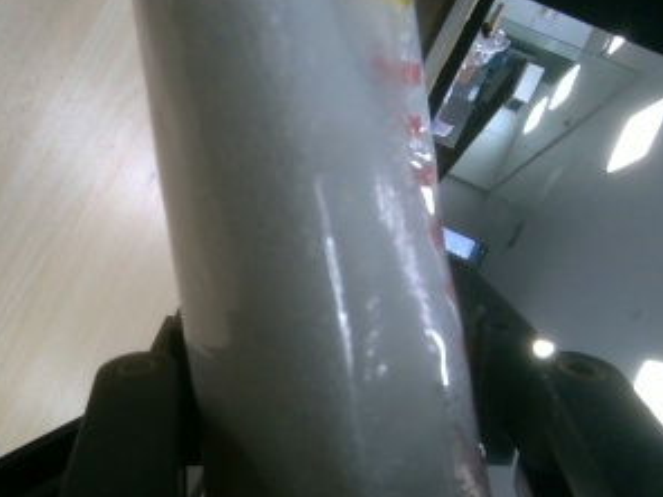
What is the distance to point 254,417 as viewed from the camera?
0.219 ft

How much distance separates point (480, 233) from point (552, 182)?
27.51 inches

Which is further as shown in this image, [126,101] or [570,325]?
[570,325]

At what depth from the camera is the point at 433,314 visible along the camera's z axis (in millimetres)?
73

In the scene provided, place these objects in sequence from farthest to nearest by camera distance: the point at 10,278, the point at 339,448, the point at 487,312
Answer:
the point at 10,278
the point at 487,312
the point at 339,448

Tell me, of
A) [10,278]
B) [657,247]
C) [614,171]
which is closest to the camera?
[10,278]

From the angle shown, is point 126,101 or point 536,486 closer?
point 536,486

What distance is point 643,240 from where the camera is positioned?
3488mm

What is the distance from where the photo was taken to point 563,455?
0.214ft

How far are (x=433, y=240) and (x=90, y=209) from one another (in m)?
0.281

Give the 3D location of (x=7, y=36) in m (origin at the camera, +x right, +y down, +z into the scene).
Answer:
(-0.130, -0.085, 0.184)

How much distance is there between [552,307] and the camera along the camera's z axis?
12.528 feet

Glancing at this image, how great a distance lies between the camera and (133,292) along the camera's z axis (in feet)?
1.391

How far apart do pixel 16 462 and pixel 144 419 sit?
0.067ft

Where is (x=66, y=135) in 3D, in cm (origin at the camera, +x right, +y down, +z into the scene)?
(-14.0, -6.0, 24.5)

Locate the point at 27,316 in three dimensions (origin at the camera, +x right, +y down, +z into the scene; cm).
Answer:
(-18.7, 4.2, 28.2)

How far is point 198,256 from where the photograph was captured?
70 mm

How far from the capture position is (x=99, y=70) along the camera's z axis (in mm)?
249

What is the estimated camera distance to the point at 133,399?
0.065 m

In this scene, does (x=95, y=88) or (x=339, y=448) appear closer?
(x=339, y=448)

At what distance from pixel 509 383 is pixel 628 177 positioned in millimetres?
4347

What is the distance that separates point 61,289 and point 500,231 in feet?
13.989

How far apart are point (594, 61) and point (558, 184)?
1.052m
